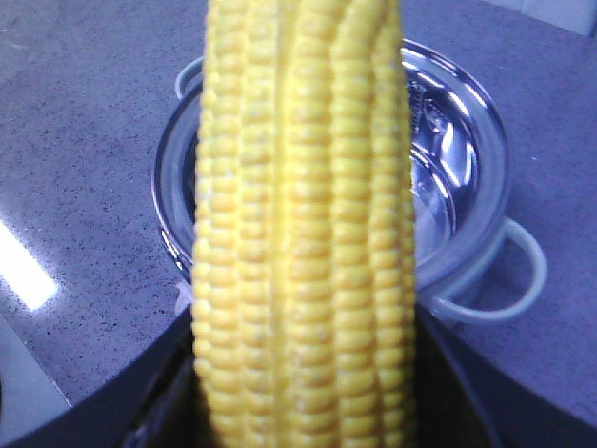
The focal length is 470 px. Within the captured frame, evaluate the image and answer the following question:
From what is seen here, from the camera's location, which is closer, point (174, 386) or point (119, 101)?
point (174, 386)

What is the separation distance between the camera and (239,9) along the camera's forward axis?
86mm

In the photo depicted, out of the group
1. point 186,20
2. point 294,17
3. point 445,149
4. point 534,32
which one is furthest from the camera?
point 186,20

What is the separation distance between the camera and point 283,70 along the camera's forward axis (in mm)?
81

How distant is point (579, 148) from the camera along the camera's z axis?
461 mm

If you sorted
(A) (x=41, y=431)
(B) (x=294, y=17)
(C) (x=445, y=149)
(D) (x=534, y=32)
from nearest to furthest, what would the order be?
(A) (x=41, y=431)
(B) (x=294, y=17)
(C) (x=445, y=149)
(D) (x=534, y=32)

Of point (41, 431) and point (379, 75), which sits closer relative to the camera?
point (41, 431)

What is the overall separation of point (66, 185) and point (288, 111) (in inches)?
19.19

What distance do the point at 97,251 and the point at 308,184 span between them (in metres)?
0.422

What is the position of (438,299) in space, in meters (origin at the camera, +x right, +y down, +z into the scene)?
(0.077, 0.042, 0.263)

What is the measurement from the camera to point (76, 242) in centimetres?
46.0

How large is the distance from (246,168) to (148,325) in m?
0.358

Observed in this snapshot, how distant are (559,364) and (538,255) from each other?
134mm

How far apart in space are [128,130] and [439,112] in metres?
0.354

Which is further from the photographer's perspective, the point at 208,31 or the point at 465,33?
the point at 465,33

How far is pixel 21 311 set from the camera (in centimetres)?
42.5

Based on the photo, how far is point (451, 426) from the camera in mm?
67

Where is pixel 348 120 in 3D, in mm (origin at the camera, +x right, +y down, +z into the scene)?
(9, -18, 81)

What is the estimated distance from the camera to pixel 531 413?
0.067 meters

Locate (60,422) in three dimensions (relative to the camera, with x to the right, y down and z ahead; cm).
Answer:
(-3.2, 2.7, 6.4)

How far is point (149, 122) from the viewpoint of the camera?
54.0cm

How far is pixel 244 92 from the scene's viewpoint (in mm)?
83

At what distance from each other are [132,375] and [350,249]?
0.134 ft
